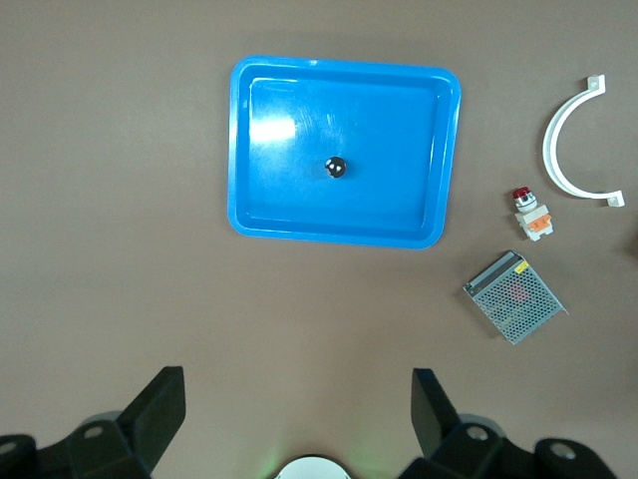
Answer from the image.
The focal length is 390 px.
Give me the range from the camera to the spot at (611, 107). (in centimetres) No need to be exact. Number only.

57

In this photo, does the spot at (412, 288) lie less than 30 cm from the point the shot was taken from? Answer yes or no.

No.

How far off is the spot at (46, 35) from the spot at (524, 154), in centimetres? No need to be exact. Number only.

74

Are the camera and the spot at (557, 340) separated by more than 100 cm? Answer yes or no.

No.

Quick one: depth of the spot at (46, 35), in centimetres? No need to be exact. Number only.

57

How far does the spot at (611, 107) sit from the spot at (412, 288), in centimetres? No need to be exact. Number only.

40

